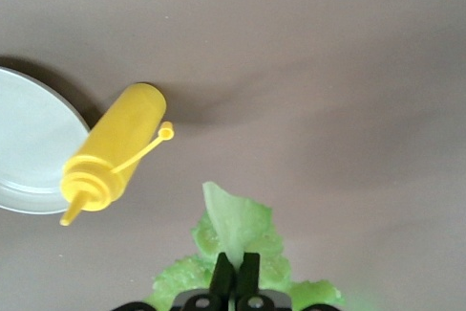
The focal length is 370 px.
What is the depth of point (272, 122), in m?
0.403
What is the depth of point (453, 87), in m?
0.374
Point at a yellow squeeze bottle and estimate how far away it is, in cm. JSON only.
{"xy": [97, 172], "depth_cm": 26.8}
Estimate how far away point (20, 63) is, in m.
0.378
